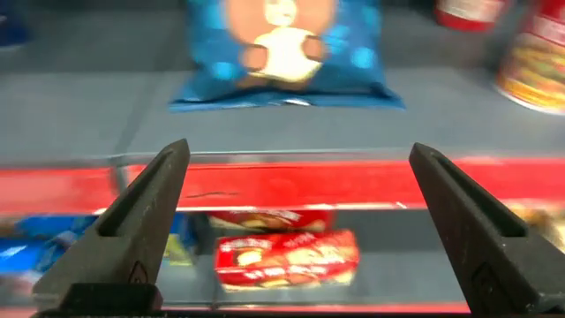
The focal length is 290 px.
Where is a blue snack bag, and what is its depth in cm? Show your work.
Location: (283, 52)
Edge pixels: (192, 55), (377, 52)
Apparent size = sqrt((377 - 192)^2 + (55 - 52)^2) = 185 px
Physical size: about 15.7 cm
Depth = focal length * physical size / apparent size = 290 * 15.7 / 185 = 24.6 cm
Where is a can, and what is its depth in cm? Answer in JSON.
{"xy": [531, 79], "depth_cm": 25.3}
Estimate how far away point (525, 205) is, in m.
0.244
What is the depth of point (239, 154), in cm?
23.3
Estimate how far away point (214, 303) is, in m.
0.526
